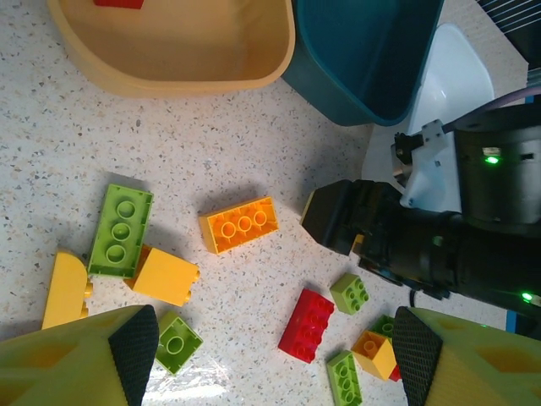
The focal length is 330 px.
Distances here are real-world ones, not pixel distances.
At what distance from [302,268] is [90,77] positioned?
24.9cm

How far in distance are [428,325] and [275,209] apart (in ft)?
0.819

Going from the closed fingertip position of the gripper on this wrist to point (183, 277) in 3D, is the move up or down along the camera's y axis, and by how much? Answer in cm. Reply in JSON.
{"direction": "down", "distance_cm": 2.0}

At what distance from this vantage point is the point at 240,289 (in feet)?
0.984

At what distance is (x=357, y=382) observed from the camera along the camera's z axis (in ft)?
1.212

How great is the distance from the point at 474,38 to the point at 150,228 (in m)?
0.613

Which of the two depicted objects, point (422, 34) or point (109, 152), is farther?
point (422, 34)

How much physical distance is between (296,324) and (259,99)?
0.723 ft

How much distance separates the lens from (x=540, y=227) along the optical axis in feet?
0.567

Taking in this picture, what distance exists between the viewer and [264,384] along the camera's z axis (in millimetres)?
313

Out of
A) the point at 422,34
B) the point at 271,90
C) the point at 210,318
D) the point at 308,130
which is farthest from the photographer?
the point at 422,34

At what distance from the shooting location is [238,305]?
0.299 metres

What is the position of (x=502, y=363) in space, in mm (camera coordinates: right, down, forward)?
(48, 33, 68)

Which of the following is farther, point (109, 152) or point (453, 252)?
point (109, 152)

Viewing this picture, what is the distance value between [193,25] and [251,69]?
61mm

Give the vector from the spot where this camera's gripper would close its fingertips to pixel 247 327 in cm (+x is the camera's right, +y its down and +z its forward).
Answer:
(-2.3, 8.1, 21.1)

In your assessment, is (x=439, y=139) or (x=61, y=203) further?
(x=439, y=139)

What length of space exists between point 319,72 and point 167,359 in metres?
0.256

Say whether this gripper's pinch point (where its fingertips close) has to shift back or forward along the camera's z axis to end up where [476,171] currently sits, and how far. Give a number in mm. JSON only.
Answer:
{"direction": "forward", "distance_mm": 86}

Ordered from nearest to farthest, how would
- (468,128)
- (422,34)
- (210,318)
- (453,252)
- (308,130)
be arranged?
(468,128) → (453,252) → (210,318) → (308,130) → (422,34)

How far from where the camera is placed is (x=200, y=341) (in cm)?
25.4

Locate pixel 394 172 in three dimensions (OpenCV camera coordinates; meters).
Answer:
(0.110, -0.026, 0.291)

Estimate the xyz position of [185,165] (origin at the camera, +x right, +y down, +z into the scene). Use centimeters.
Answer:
(-7.0, -3.1, 27.2)

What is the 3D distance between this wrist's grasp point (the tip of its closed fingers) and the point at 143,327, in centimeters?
3.5

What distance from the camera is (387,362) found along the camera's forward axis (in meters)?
0.369

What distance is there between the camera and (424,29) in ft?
1.237

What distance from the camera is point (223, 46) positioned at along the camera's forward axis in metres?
0.285
